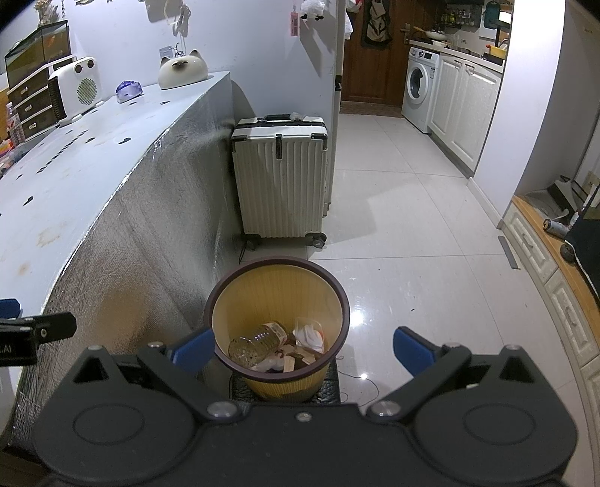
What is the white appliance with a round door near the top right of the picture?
It is a front-loading washing machine.
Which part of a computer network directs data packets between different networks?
A router
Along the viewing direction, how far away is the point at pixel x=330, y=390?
0.62 metres.
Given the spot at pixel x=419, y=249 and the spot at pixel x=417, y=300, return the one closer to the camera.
The spot at pixel x=417, y=300.
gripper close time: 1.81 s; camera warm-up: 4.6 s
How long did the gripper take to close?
1.81 s
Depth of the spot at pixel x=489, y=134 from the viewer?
1.35 metres.
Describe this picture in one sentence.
A gripper is held above a room with a pale tiled floor, where a waste bin, an upright case and a long counter can be seen, with a kitchen area further back.
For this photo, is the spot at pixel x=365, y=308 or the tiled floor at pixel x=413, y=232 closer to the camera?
The spot at pixel x=365, y=308.
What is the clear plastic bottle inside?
The clear plastic bottle is inside the round yellowish bin.
